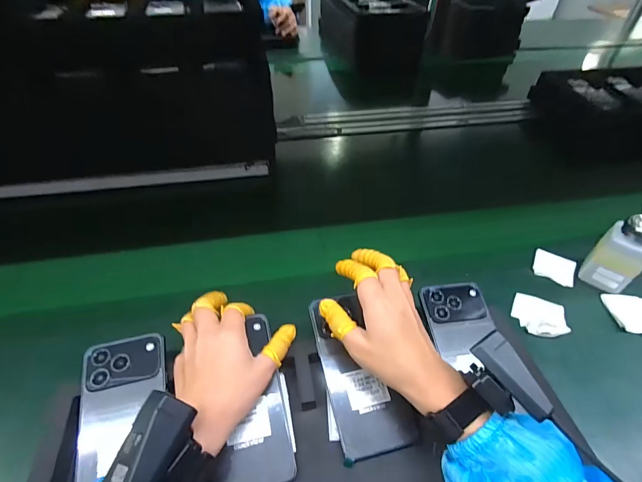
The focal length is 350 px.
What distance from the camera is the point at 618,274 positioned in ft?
1.470

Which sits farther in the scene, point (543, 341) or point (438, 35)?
point (438, 35)

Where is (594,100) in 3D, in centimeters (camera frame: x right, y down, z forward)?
(61.9, -31.5, 80.8)

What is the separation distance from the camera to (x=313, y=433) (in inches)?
13.07

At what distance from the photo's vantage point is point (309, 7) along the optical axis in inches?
89.58

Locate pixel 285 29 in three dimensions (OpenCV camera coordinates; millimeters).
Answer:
(-109, -658, 1157)

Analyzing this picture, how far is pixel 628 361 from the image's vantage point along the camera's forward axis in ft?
1.326

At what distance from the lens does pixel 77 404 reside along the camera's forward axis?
327mm

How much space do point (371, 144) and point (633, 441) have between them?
119.5cm

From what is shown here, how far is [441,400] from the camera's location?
0.284 m

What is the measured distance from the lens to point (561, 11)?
201.1cm

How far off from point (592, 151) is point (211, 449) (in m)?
0.959

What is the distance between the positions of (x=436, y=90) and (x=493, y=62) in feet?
0.636

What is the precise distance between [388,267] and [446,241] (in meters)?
0.472

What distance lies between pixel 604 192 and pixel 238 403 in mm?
895

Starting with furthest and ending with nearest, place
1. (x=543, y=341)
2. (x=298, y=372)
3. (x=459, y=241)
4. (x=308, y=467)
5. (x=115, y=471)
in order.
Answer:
1. (x=459, y=241)
2. (x=543, y=341)
3. (x=298, y=372)
4. (x=308, y=467)
5. (x=115, y=471)

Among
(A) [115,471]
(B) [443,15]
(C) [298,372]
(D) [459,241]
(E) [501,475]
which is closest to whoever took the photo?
(A) [115,471]

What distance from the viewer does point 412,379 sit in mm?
295

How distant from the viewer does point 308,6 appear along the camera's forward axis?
2.272 m

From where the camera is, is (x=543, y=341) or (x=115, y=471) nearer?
(x=115, y=471)

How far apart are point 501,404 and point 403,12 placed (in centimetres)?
113.2

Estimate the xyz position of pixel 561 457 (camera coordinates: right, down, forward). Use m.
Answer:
(0.177, 0.160, 0.246)

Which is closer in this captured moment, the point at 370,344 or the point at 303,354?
the point at 370,344
